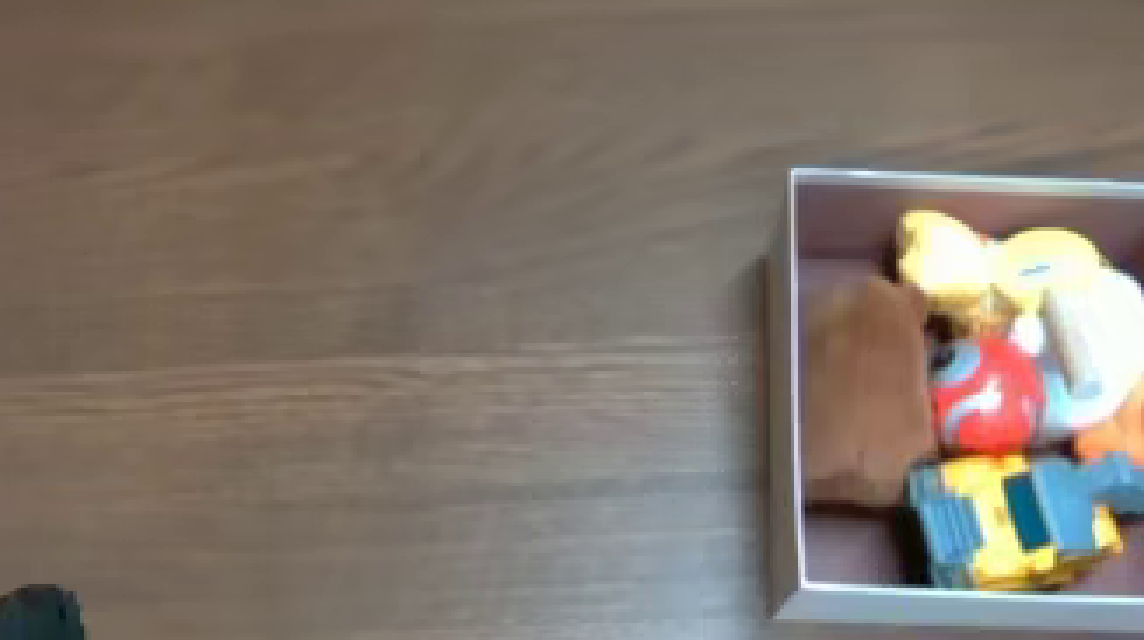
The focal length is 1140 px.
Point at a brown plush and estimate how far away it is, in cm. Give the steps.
Pixel: (865, 351)
Edge pixels: (869, 278), (869, 505)
Size in the image = 505 − 278 = 227 px
Real size ≈ 10.1 cm
Depth = focal length × real size / size in the image = 1140 × 10.1 / 227 = 50.7 cm
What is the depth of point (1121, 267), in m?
0.57
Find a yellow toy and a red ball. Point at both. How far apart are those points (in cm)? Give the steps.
Yellow toy: pixel (981, 278), depth ≈ 53.9 cm
Red ball: pixel (988, 400), depth ≈ 50.1 cm
Difference in the image plane ≈ 5.4 cm
Depth difference = 53.9 − 50.1 = 3.8 cm
Distance = √(difference in the image plane² + depth difference²) = √(5.4² + 3.8²) = 6.6 cm
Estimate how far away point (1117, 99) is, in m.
0.66
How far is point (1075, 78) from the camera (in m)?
0.67
